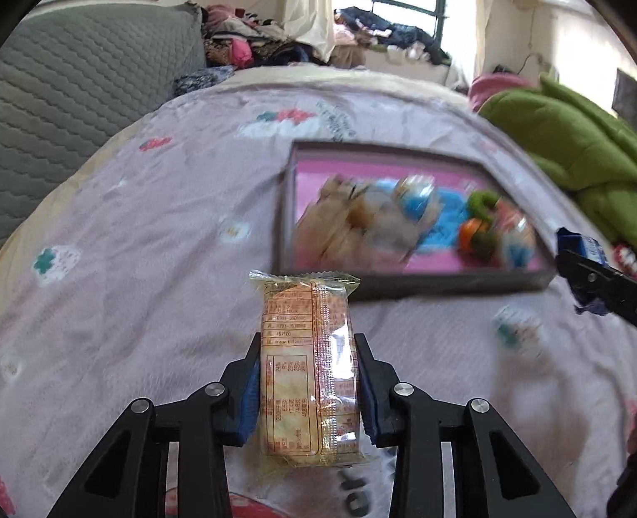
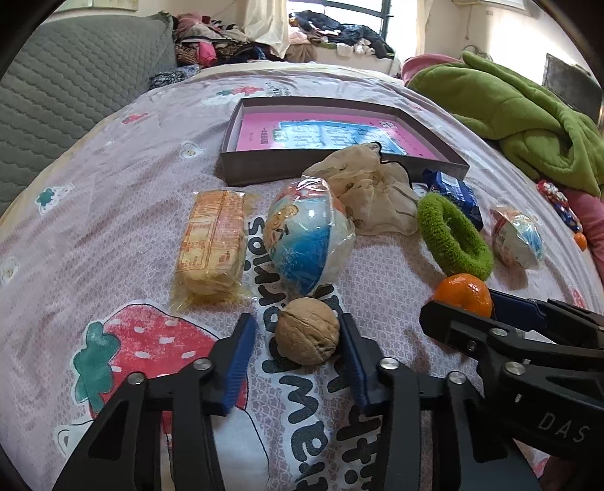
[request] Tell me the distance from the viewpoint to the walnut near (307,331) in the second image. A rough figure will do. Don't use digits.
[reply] four inches
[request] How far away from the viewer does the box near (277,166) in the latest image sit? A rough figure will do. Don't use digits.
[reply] eight inches
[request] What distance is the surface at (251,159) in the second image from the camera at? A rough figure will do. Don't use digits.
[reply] eight inches
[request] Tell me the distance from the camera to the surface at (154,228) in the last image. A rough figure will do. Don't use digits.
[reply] six inches
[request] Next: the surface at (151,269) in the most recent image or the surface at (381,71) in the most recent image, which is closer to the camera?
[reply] the surface at (151,269) in the most recent image
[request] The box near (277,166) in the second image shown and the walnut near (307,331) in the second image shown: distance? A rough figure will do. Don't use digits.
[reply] six inches
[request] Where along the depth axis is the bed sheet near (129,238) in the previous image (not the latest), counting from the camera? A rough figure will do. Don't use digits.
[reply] eight inches
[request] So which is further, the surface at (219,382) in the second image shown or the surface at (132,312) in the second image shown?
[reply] the surface at (132,312) in the second image shown
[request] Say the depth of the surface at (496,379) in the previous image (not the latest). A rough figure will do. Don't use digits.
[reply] five inches
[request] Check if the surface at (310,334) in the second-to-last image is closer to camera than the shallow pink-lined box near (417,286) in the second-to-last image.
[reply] yes
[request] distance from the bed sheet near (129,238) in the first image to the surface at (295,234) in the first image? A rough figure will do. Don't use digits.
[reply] seven inches
